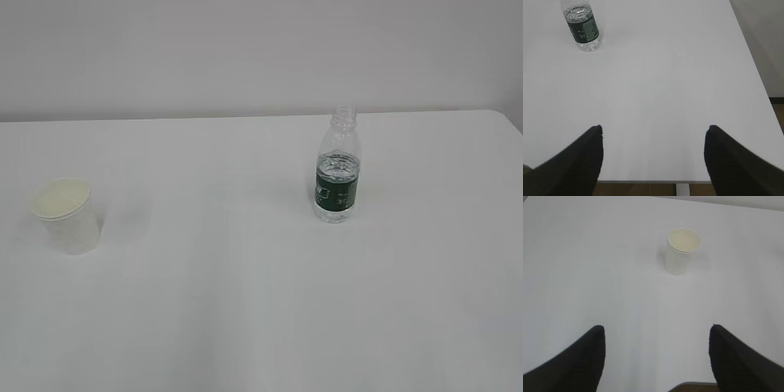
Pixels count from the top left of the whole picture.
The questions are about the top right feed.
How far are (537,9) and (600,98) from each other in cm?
39.9

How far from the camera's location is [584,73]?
1.466 ft

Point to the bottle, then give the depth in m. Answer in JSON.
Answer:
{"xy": [583, 27], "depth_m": 0.436}

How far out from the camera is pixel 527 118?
1.252 ft

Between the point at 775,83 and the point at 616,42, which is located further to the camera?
the point at 775,83

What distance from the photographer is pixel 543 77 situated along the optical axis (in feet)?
1.451

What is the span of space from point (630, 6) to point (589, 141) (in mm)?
576

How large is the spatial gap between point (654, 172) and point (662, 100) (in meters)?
0.135

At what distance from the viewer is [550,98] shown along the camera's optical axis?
1.340ft

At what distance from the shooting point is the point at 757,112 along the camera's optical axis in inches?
14.66

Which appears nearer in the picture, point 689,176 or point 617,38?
point 689,176

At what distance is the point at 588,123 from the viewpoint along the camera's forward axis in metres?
0.371

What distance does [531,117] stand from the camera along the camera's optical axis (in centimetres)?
38.3

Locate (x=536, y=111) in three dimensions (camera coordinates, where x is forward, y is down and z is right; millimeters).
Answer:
(391, 40, -228)

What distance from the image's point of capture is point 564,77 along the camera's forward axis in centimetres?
44.2

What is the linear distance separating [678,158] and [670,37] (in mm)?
311

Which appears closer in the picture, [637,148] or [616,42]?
[637,148]

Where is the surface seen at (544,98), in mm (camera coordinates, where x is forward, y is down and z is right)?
(409, 16, -223)
